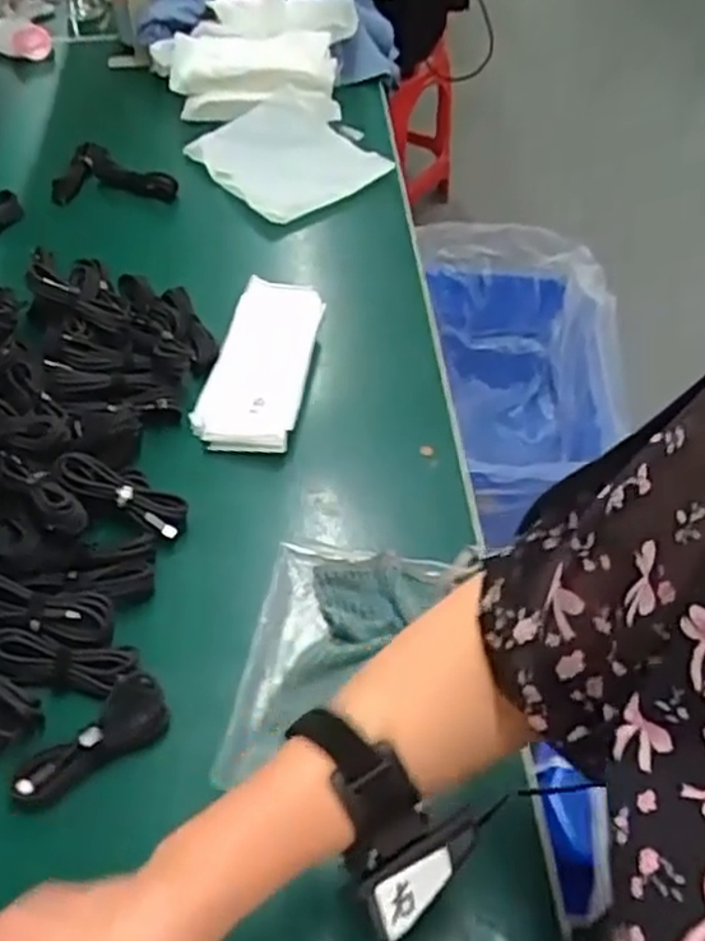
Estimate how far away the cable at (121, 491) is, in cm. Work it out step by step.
Endpoints: (58, 458), (186, 524)
Physical size ≈ 11.6 cm
Size in pixels = √((186 - 58)² + (524 - 458)²) = 144 px
Focal length ≈ 820 px
Distance from the camera = focal length × physical size / size in pixels = 820 × 11.6 / 144 = 66.1 cm
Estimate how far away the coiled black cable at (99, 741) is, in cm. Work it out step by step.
Endpoints: (18, 809), (159, 685)
Physical size ≈ 12.7 cm
Size in pixels = √((159 - 18)² + (809 - 685)²) = 188 px
Distance from the camera = focal length × physical size / size in pixels = 820 × 12.7 / 188 = 55.4 cm
